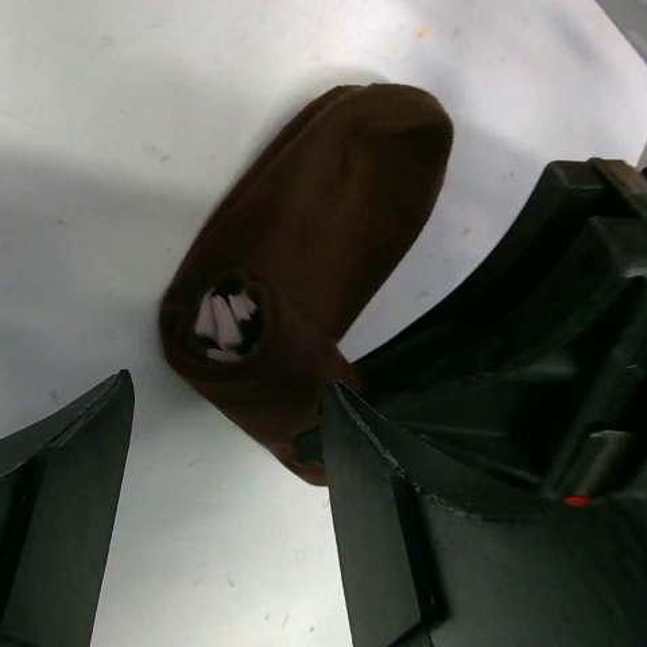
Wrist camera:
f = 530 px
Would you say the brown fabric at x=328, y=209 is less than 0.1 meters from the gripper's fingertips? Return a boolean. true
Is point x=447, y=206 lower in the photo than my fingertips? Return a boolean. false
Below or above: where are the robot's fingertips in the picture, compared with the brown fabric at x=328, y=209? below
